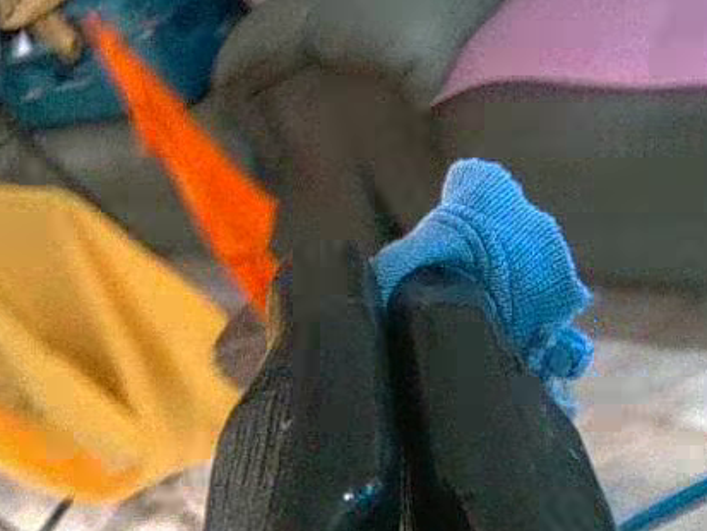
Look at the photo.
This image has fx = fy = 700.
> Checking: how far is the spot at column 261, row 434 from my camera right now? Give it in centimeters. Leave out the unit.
6.6
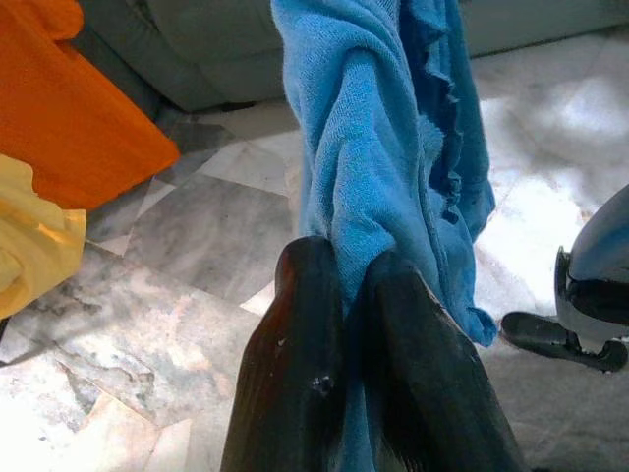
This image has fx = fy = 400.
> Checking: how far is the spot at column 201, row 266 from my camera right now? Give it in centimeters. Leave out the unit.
96.4
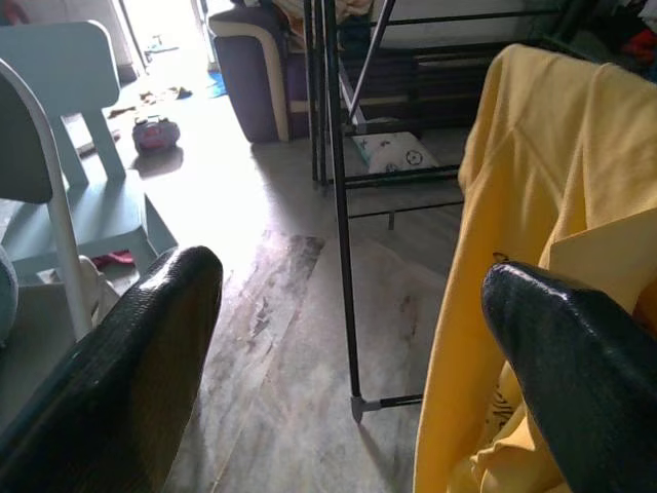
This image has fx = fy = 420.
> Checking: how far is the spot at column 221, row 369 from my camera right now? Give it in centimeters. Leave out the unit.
88.6
